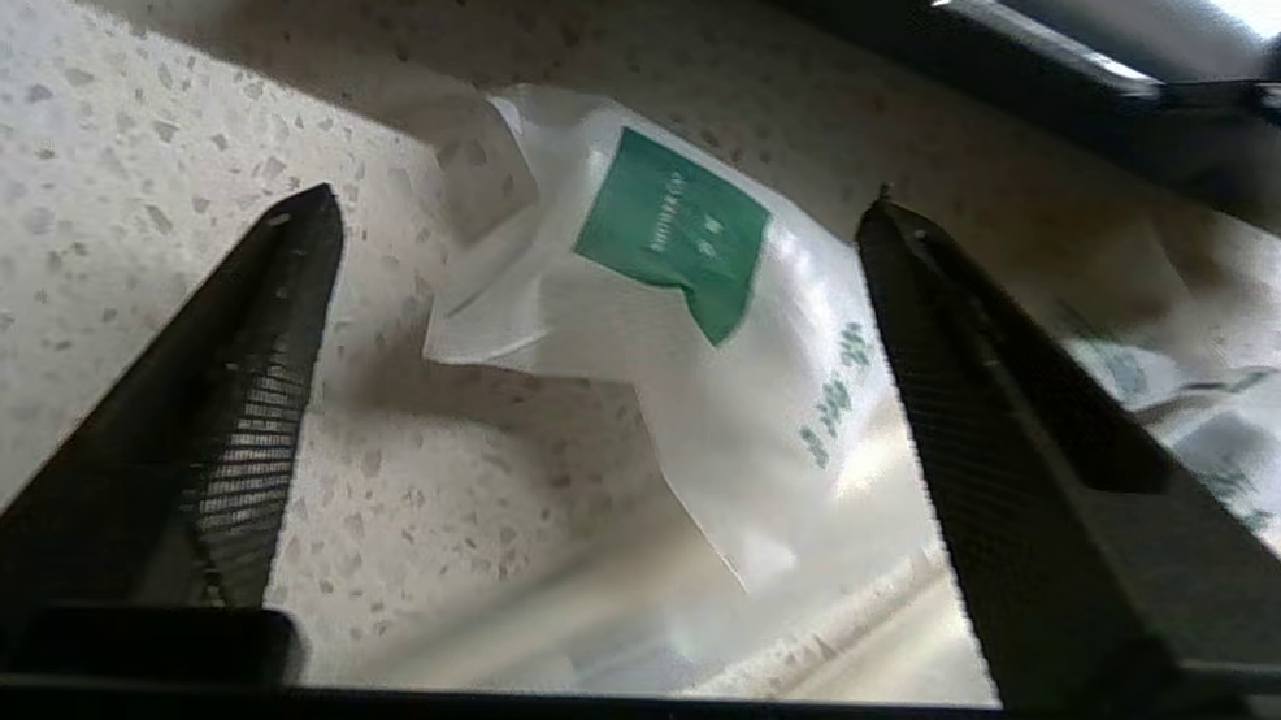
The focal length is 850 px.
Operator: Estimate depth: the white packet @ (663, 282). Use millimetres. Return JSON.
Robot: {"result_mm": 120}
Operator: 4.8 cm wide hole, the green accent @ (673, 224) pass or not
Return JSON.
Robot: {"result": true}
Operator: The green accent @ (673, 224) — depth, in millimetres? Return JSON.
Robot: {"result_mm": 122}
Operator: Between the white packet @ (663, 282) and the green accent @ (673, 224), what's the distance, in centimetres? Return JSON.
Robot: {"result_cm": 0.9}
